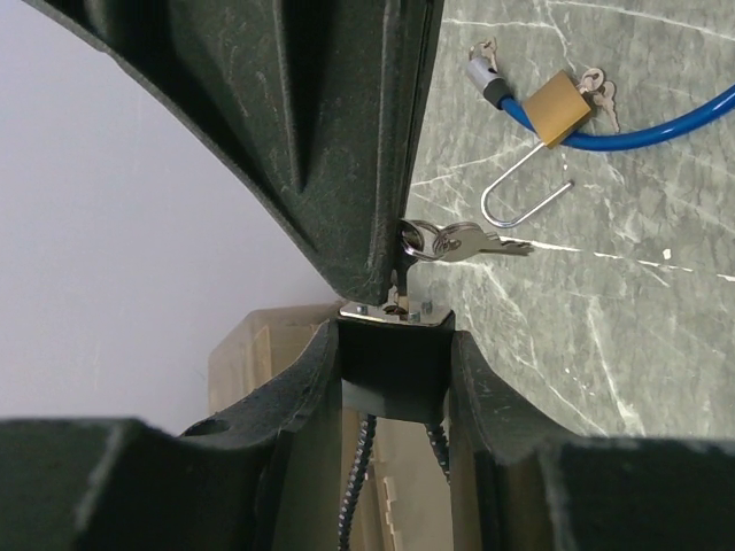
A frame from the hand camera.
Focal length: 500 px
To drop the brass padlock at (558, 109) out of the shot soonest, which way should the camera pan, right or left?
Left.
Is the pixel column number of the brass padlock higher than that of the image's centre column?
Yes.
